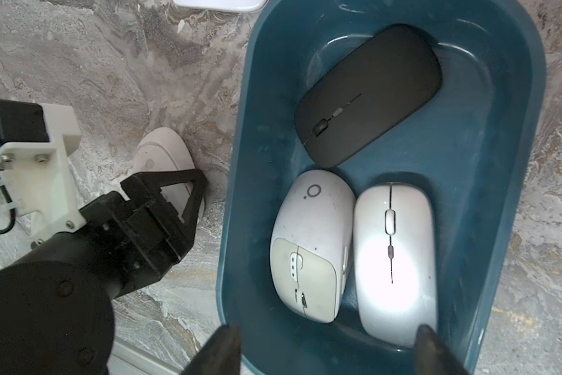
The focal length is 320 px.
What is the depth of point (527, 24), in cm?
15.1
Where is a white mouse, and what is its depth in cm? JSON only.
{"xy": [312, 231], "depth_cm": 23.0}
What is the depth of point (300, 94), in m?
0.258
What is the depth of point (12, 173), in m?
0.219
